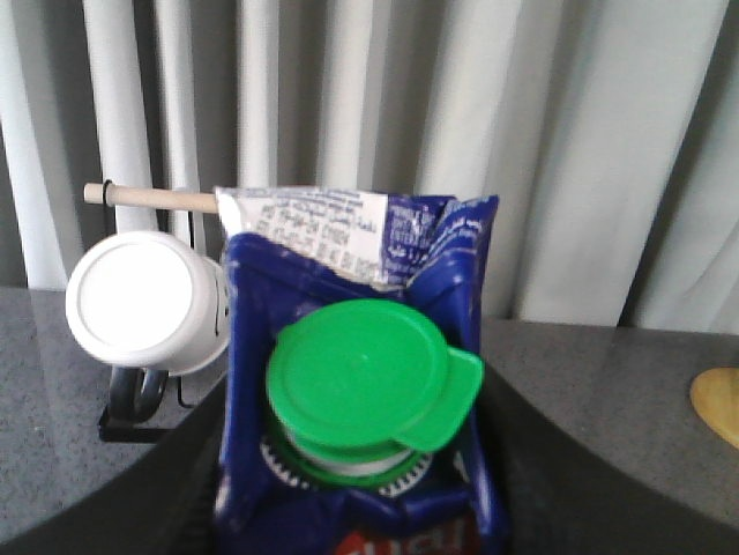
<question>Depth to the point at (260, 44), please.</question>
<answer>Approx. 17.9 inches.</answer>
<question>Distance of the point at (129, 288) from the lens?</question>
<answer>Approx. 13.2 inches.</answer>
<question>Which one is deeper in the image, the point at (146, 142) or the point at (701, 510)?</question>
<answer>The point at (146, 142).</answer>
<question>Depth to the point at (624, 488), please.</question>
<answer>Approx. 2.8 inches.</answer>
